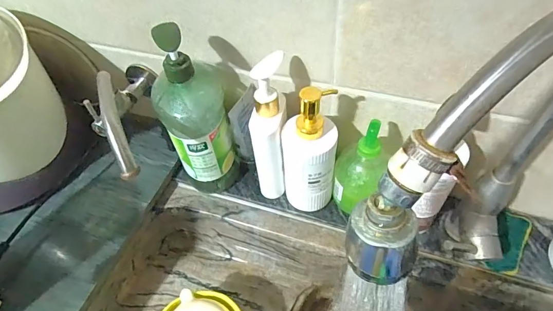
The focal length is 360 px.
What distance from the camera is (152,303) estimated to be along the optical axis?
0.580 m

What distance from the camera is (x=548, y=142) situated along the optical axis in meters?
0.448

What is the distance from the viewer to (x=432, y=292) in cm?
52.8

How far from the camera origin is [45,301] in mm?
500

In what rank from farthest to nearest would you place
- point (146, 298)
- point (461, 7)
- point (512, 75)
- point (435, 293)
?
point (146, 298), point (435, 293), point (461, 7), point (512, 75)

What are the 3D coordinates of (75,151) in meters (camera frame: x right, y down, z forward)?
(-0.338, -0.006, 0.611)

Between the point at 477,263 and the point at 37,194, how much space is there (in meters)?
0.672

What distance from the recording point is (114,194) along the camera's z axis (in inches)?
22.95

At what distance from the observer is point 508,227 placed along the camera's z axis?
526mm

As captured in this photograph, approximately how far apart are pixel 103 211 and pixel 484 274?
0.579m

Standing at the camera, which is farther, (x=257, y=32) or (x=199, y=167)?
(x=199, y=167)

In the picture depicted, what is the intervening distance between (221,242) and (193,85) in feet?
0.897

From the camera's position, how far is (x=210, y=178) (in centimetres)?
56.0

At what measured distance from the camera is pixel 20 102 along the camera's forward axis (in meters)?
0.543

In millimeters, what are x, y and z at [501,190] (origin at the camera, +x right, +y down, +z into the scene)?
(268, 41, 434)

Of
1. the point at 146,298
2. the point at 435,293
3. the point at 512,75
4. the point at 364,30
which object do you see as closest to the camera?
the point at 512,75

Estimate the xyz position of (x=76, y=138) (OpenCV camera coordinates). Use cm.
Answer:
(-33.6, -2.9, 61.1)

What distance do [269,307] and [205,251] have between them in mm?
151

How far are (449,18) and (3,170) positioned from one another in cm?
65.8

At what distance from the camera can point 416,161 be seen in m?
0.207

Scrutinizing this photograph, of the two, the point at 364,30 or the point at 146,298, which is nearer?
the point at 364,30

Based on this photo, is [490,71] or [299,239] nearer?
[490,71]

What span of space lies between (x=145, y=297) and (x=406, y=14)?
22.50 inches
